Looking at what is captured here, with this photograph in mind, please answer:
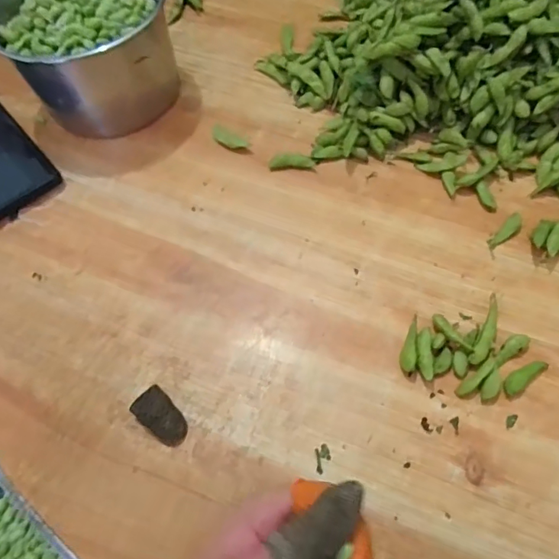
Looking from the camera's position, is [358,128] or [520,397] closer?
[520,397]

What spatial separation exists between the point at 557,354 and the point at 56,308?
377mm

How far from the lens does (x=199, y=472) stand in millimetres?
301

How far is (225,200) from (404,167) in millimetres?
161

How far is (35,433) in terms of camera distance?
1.067 feet

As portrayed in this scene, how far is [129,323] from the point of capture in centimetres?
36.4

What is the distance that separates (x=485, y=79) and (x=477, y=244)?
0.144 metres

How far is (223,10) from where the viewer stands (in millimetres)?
563

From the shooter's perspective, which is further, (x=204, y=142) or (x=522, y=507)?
(x=204, y=142)

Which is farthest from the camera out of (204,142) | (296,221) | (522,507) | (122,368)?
(204,142)

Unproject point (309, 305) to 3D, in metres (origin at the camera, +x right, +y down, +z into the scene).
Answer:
(0.023, 0.021, 0.356)

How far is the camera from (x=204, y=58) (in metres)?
0.524

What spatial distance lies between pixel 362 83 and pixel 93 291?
0.937ft

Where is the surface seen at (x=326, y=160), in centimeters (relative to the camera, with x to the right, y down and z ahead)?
(4.3, -10.5, 42.6)

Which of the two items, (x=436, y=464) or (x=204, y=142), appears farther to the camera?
(x=204, y=142)

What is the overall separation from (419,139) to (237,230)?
186 mm

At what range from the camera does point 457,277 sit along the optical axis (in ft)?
1.167

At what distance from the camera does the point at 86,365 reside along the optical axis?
0.347 meters

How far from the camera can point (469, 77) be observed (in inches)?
15.93

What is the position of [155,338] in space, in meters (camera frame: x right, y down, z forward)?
(-0.092, 0.046, 0.354)

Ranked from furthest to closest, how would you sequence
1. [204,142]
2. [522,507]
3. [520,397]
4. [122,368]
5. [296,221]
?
[204,142], [296,221], [122,368], [520,397], [522,507]

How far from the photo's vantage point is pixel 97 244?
403 millimetres

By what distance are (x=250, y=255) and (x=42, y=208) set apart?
0.193 metres
